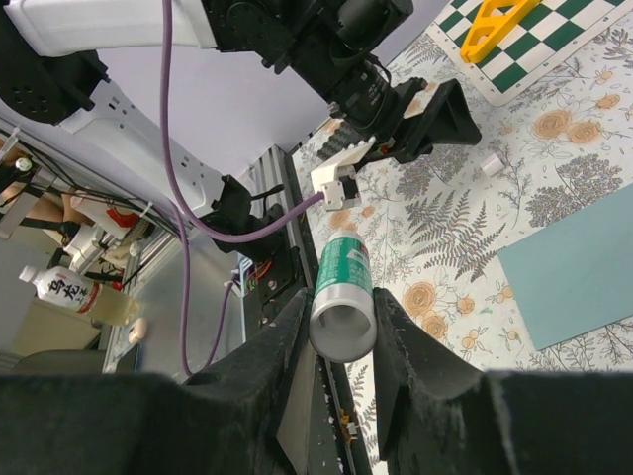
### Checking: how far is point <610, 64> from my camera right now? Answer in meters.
Roughly 0.429 meters from the viewpoint.

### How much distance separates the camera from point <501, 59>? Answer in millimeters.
The camera is 553 millimeters from point <501, 59>.

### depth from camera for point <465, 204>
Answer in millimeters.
It's 477 millimeters away.

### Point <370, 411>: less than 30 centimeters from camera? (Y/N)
N

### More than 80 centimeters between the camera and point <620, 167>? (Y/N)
N

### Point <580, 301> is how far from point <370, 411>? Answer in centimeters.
Straight line: 22.4 centimeters.

